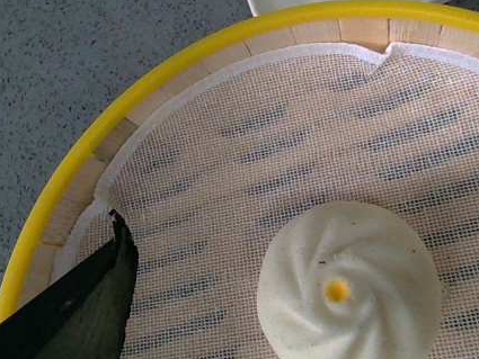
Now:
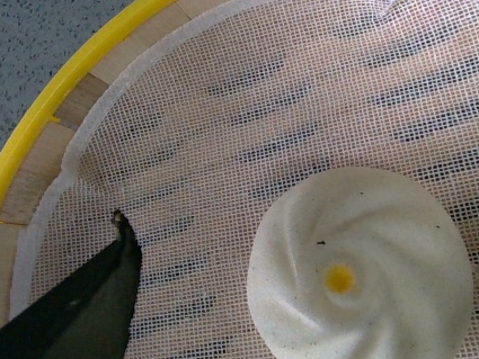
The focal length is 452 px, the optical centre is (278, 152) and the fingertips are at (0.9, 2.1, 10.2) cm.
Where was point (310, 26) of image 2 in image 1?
[309, 81]
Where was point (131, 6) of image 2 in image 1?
[163, 63]
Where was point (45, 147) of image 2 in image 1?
[83, 179]
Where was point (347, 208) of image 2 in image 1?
[343, 235]
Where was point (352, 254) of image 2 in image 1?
[347, 272]
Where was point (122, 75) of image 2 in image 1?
[150, 119]
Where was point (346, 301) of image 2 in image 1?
[342, 309]
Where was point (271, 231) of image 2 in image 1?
[279, 253]
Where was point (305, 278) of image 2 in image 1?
[309, 290]
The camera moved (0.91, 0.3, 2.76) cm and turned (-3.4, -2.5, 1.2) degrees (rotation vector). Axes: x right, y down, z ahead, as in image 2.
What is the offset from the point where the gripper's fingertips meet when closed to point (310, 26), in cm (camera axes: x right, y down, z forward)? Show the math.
Match in image 1: (309, 81)
Lens distortion: small
Corrected for the turn = (309, 81) rotated by (3.4, 2.5, -1.2) degrees = (328, 52)
Shift in y = 52 - 26 = 26 px
Pixels from centre = 52 - 152 = -100 px
Depth = (focal length * move down - pixels from centre * move ahead) / shift = (452 * 0.3 - (-100) * 2.76) / 26 = (135.6 - (-276)) / 26 = 411.6 / 26 = 15.8 cm
Right of the camera = (x - centre x) * depth / focal length = (310 - 278) * 15.8 / 452 = 1.1 cm
Down from the camera = (y - centre y) * depth / focal length = (26 - 152) * 15.8 / 452 = -4.4 cm
Offset = (right, down, depth) - fingertips = (1.1, -4.4, 15.8) - (0.9, 2.1, 10.2) = (0.2, -6.5, 5.6) cm
Between the fingers? no
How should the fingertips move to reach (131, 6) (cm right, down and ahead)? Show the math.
Match in image 1: (163, 63)
Lens distortion: small
Corrected for the turn = (163, 63) rotated by (3.4, 2.5, -1.2) degrees = (180, 38)
Shift in x = 180 - 131 = 49 px
Pixels from centre = 180 - 278 = -98 px
Depth = (focal length * move right - pixels from centre * move ahead) / shift = (452 * 0.91 - (-98) * 2.76) / 49 = (411.32 - (-270.48)) / 49 = 681.8 / 49 = 13.9 cm
Right of the camera = (x - centre x) * depth / focal length = (131 - 278) * 13.9 / 452 = -4.5 cm
Down from the camera = (y - centre y) * depth / focal length = (6 - 152) * 13.9 / 452 = -4.5 cm
Offset = (right, down, depth) - fingertips = (-4.5, -4.5, 13.9) - (0.9, 2.1, 10.2) = (-5.4, -6.6, 3.7) cm
Between the fingers? no
